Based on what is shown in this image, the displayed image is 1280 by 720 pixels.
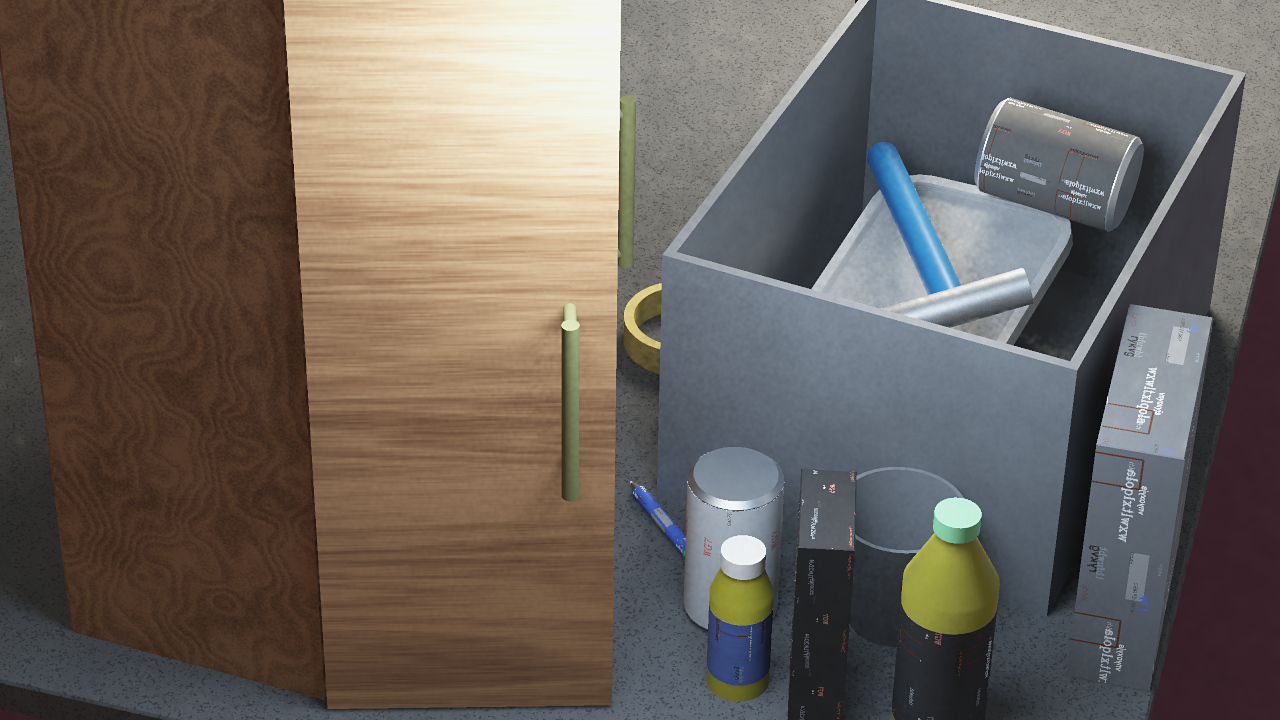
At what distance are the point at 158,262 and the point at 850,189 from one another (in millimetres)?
752

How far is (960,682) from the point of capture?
83.54 inches

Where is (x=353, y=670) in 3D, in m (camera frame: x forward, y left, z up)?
(2.168, 0.191, -0.207)

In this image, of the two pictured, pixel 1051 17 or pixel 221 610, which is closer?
pixel 221 610

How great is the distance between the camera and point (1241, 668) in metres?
3.400

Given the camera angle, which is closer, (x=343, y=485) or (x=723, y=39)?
(x=343, y=485)

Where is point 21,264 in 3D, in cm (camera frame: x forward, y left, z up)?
(258.7, 49.3, 7.6)

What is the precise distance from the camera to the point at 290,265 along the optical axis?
6.486ft

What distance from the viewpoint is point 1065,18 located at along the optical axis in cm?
290.2

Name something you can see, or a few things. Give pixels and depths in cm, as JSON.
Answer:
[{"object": "hammer", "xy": [933, 259], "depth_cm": 233.5}, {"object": "pen", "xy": [659, 516], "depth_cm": 234.0}]

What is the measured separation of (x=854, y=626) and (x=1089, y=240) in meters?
0.466

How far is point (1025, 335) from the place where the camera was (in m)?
2.527

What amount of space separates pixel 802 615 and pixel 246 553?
1.210 ft

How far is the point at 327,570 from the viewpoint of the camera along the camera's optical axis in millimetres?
2112

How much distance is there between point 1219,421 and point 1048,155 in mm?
246

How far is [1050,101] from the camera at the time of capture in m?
2.509

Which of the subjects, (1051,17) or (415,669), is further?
(1051,17)

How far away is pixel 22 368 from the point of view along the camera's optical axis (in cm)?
248.1
